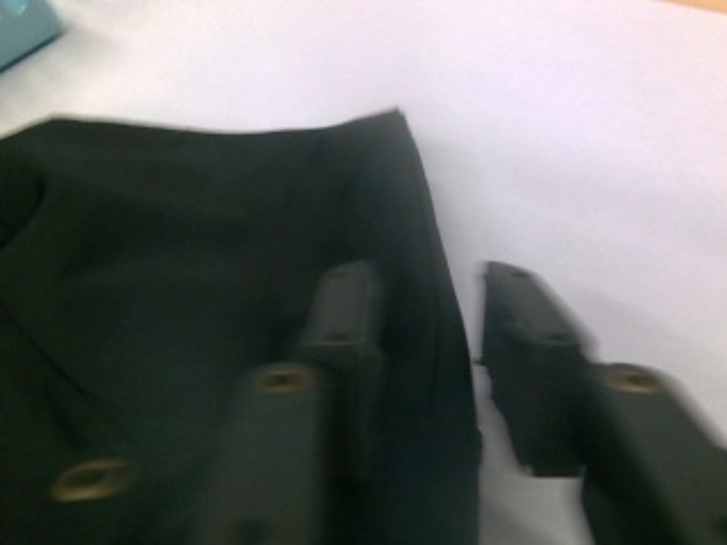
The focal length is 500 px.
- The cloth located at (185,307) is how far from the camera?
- 14.0 cm
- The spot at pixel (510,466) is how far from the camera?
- 9.1 cm
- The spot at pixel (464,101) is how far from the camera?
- 18.1 cm
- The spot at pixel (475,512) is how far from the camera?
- 8.9 cm
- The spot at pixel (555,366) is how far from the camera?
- 7.2 cm
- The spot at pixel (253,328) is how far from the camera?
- 13.1 cm
